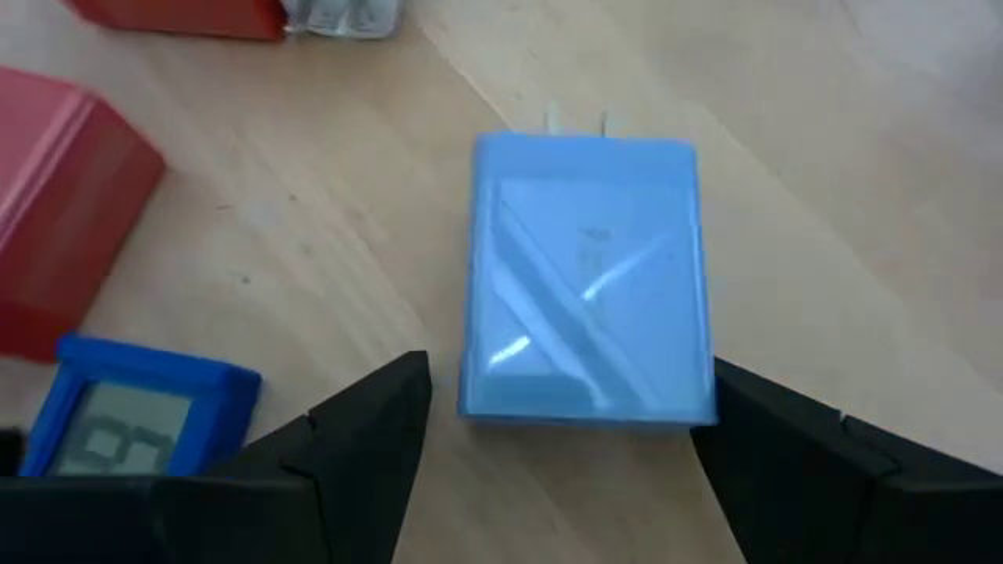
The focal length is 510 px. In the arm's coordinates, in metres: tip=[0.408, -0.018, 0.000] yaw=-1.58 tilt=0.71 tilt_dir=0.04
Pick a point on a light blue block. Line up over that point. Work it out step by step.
Light blue block: at (588, 282)
Spot straight below the gripper: (552, 367)
Offset right in the picture ≈ 0.006 m
Offset up in the picture ≈ 0.009 m
Picture right, in the arm's axes = (cos(yaw), sin(yaw)) = (cos(-1.58), sin(-1.58)) = (-0.009, -1.000)
Picture up, in the arm's axes = (-sin(yaw), cos(yaw)) = (1.000, -0.009)
Move = offset right * picture right + offset up * picture up = 0.006 * (-0.009, -1.000) + 0.009 * (1.000, -0.009) = (0.009, -0.006) m
New position = tip + move = (0.408, -0.018) + (0.009, -0.006) = (0.417, -0.024) m
Length of the move = sqrt(0.009^2 + (-0.006)^2) = 0.011 m
Lined up already (within 0.02 m)? 0.011 < 0.02, so yes
